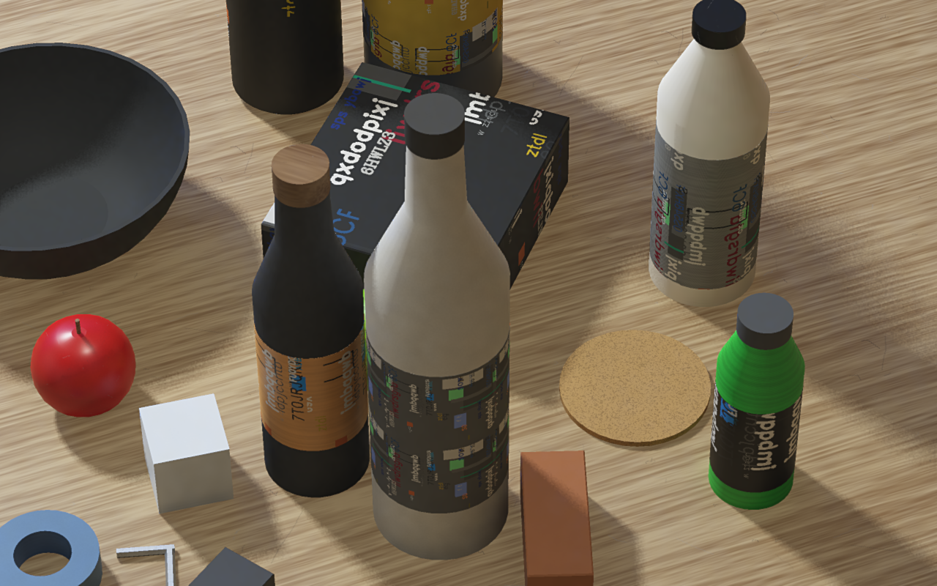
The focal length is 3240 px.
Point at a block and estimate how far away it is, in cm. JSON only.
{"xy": [187, 453], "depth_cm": 178.7}
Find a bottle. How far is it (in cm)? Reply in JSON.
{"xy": [310, 338], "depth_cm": 172.6}
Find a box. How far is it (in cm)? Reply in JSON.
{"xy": [555, 519], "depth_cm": 176.1}
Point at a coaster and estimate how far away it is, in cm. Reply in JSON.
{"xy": [635, 388], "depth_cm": 187.1}
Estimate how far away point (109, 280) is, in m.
1.939
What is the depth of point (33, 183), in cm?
199.1
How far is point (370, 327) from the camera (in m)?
1.688
